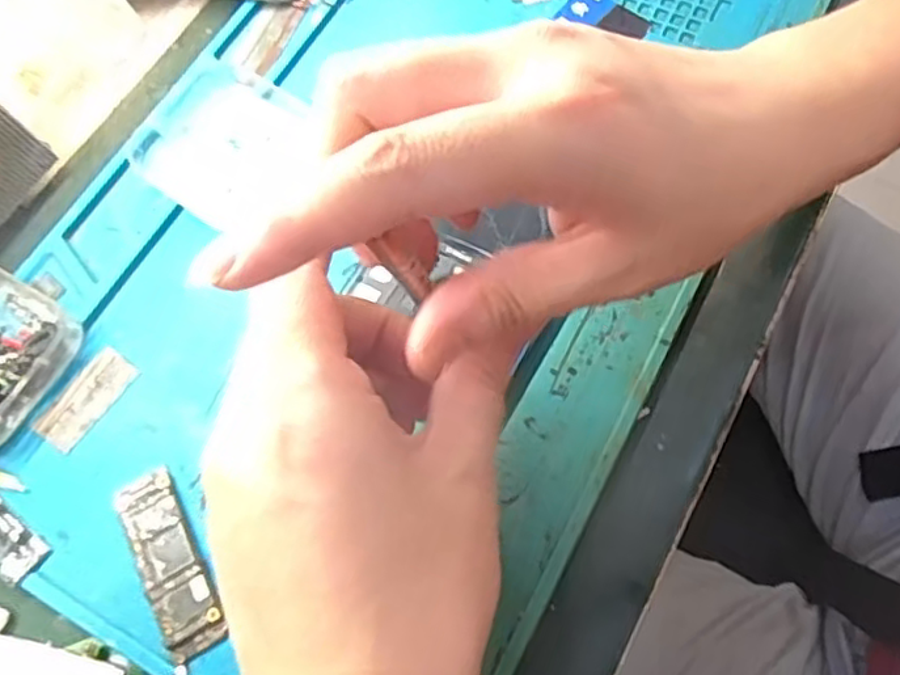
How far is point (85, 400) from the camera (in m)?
0.285
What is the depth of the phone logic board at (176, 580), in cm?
26.1
